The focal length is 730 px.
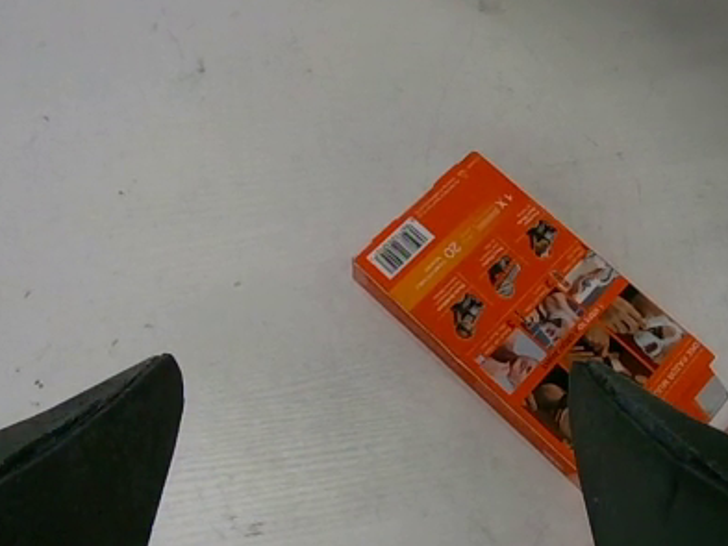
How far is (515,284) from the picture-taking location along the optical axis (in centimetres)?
38.4

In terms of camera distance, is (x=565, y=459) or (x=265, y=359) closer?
(x=565, y=459)

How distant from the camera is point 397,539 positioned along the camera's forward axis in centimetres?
35.9

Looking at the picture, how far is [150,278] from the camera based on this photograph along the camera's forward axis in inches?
15.97

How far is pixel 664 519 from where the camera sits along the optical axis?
0.313 ft

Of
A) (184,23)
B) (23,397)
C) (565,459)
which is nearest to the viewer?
(565,459)

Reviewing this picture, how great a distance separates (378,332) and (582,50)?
0.24 m

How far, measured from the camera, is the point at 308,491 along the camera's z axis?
366 mm

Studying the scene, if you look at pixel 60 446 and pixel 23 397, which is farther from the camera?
pixel 23 397

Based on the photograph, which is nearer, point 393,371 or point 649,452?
point 649,452

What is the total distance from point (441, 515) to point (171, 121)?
0.28 meters

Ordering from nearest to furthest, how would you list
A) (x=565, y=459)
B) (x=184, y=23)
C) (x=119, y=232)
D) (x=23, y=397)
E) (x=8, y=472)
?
(x=8, y=472)
(x=565, y=459)
(x=23, y=397)
(x=119, y=232)
(x=184, y=23)

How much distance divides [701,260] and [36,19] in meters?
0.43

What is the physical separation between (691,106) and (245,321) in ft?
1.03

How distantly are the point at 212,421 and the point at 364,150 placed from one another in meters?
0.18

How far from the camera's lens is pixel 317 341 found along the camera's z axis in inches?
15.57

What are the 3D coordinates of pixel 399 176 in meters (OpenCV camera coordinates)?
(0.021, -0.057, 0.434)

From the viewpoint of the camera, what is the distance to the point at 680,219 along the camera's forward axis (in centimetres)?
43.0

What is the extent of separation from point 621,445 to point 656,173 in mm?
367

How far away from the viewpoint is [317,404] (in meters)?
0.38

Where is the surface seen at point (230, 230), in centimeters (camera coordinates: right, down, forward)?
(-7.5, -2.4, 41.8)

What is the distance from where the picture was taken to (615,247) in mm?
422

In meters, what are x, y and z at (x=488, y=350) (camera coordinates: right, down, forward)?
(0.064, 0.040, 0.370)
